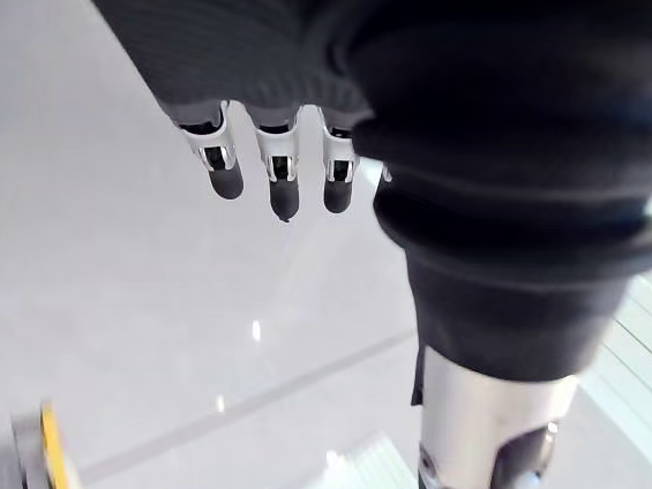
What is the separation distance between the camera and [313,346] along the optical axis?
2.493ft

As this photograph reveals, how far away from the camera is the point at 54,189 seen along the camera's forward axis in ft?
2.51

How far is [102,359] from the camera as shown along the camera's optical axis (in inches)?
24.16

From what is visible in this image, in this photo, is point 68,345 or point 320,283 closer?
point 68,345

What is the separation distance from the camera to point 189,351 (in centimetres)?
67.0

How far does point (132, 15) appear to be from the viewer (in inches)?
3.69

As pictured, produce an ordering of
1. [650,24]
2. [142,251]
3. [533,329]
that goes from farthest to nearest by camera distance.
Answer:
[142,251] → [533,329] → [650,24]

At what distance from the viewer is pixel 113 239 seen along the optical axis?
74.7 centimetres

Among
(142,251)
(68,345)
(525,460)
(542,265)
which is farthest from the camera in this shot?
(142,251)

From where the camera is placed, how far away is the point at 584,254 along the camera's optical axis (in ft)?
0.27

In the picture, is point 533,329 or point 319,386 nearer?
point 533,329

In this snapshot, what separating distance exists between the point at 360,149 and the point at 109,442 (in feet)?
2.18

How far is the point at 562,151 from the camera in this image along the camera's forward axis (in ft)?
0.24

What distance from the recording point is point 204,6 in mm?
90

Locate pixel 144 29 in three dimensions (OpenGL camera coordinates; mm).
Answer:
(-49, 58, -97)

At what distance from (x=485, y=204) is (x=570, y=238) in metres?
0.02

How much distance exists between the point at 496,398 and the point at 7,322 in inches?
29.11

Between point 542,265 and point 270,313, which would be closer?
point 542,265

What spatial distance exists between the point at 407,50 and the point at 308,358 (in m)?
0.73

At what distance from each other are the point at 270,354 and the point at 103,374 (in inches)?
11.64

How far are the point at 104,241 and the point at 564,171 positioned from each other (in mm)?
839

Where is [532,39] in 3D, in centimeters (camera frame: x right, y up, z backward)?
(3.9, 3.8, -6.7)

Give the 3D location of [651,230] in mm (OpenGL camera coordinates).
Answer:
(80, 3, -85)
